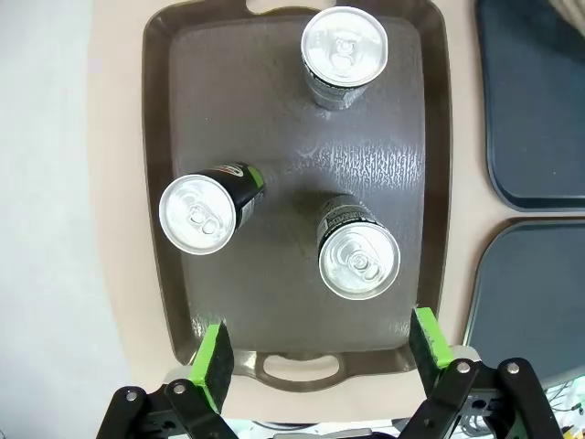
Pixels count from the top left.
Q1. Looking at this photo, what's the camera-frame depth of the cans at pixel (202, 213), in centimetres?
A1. Maybe 20.1 cm.

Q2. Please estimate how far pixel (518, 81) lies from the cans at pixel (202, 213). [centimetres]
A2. Around 34.0 cm, point to point.

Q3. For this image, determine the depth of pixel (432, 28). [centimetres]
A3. Depth: 25.9 cm.

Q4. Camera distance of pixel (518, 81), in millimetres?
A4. It's roughly 273 mm from the lens.

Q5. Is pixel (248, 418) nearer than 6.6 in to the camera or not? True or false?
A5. false

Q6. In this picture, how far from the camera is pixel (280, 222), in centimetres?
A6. 32.1 cm.

